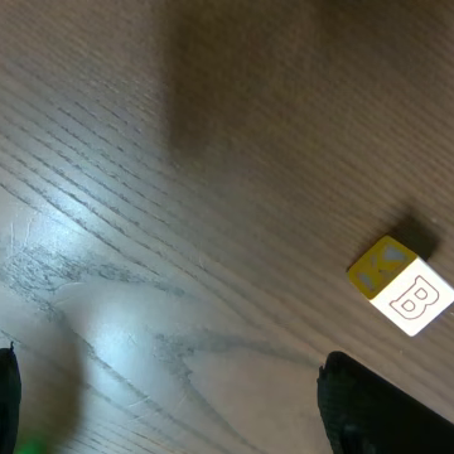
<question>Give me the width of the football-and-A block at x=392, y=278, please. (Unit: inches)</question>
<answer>Just about 1.1 inches.</answer>
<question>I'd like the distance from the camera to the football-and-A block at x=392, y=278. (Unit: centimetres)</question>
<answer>Depth: 18.5 centimetres.</answer>
